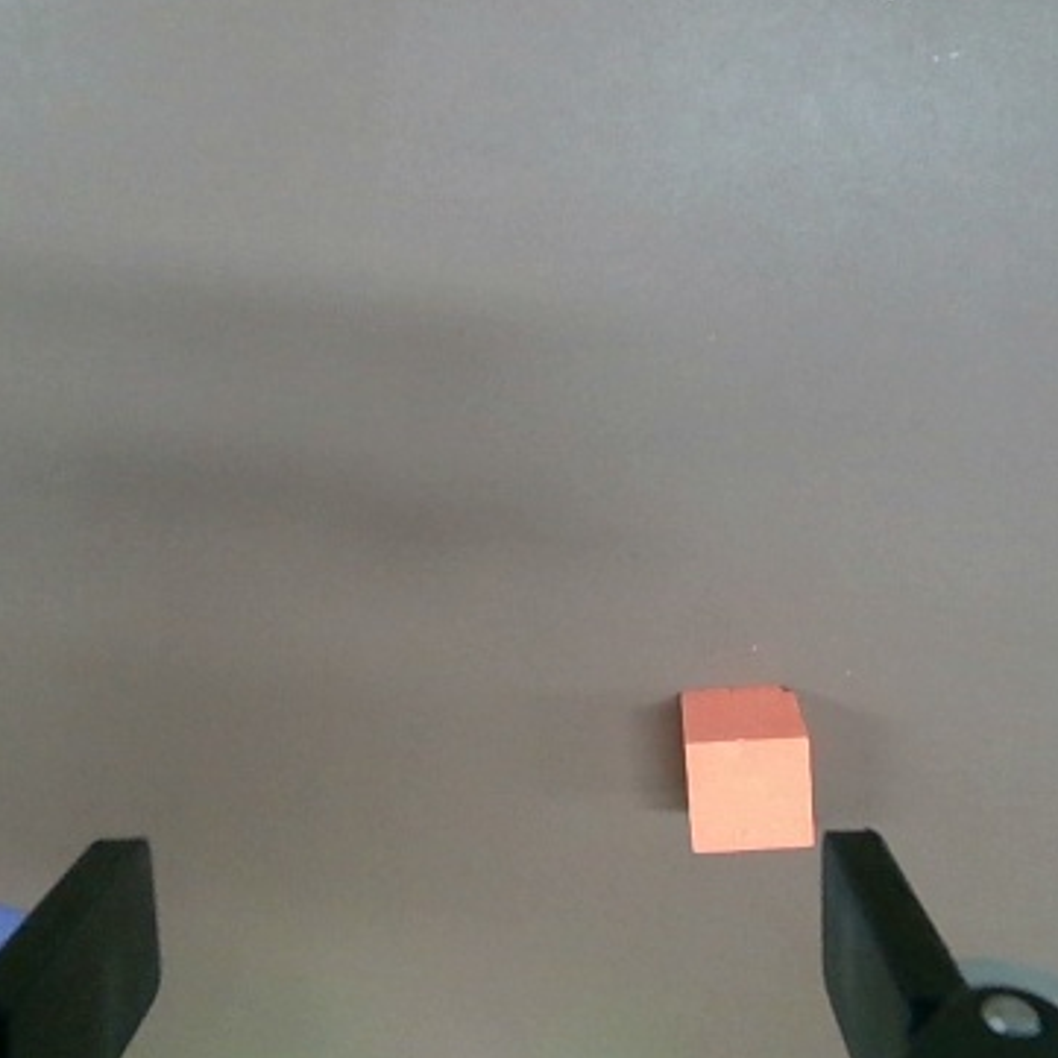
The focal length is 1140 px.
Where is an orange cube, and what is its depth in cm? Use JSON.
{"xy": [745, 737], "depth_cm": 55.5}
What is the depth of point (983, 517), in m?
0.574
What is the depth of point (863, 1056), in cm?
12.9
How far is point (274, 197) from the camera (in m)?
0.556
